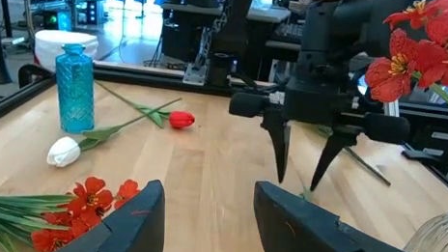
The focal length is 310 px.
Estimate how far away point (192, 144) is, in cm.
51.9
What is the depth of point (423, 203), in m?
0.43
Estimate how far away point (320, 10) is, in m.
0.33
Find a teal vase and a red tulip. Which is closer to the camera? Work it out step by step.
Teal vase: at (73, 63), depth ≈ 46.8 cm
Red tulip: at (181, 118), depth ≈ 55.9 cm
Comparison: 46.8 < 55.9
Closer to the camera: teal vase
